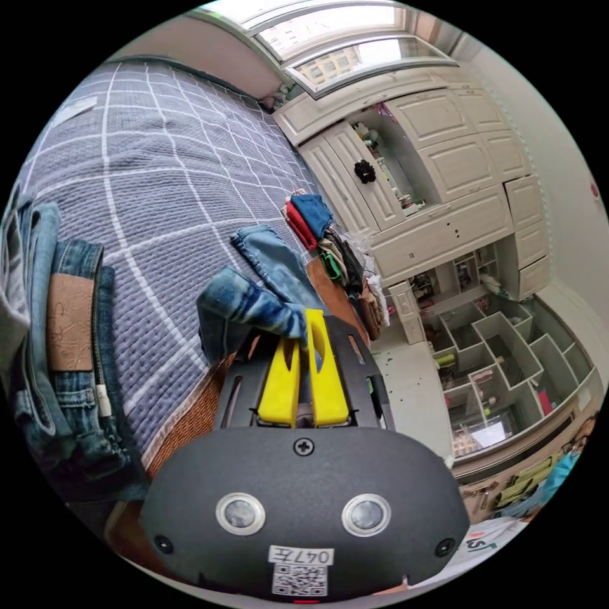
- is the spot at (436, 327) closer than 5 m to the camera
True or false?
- true
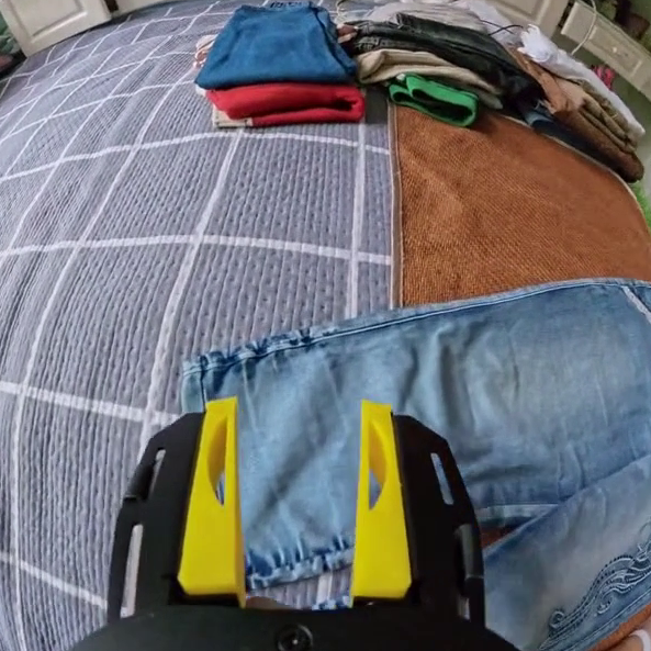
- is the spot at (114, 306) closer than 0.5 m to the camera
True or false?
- true
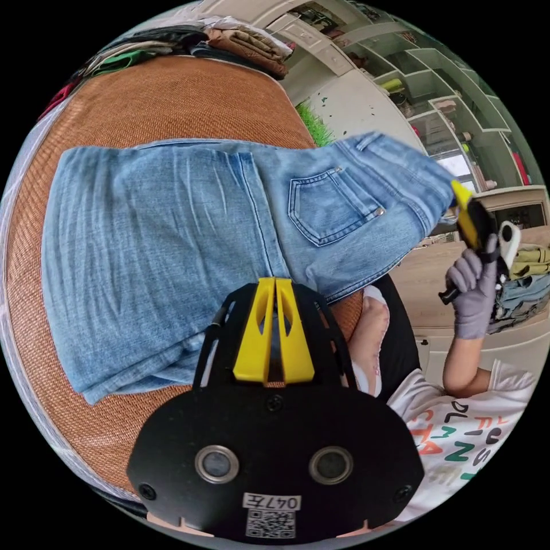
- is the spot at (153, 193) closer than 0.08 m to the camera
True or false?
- false
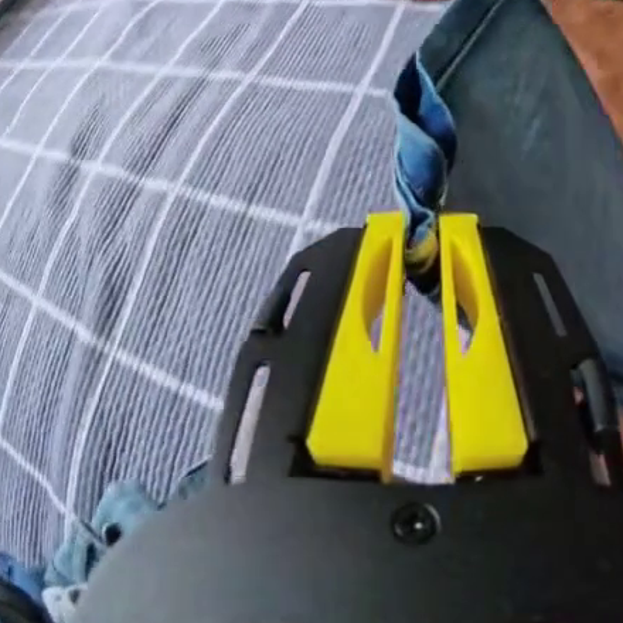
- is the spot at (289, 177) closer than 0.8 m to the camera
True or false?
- true
